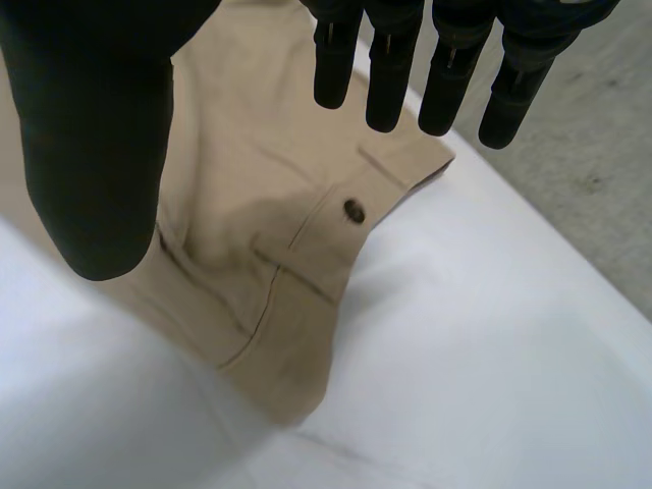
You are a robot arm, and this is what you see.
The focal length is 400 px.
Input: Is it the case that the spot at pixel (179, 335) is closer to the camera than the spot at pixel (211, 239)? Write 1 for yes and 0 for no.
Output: 1
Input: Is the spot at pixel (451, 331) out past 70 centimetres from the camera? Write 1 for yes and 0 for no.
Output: 0
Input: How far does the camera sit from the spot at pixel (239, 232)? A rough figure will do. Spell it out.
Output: Twenty-three centimetres.
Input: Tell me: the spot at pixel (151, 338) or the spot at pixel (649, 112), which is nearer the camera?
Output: The spot at pixel (151, 338).
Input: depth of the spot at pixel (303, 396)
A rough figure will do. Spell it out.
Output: Eighteen centimetres.
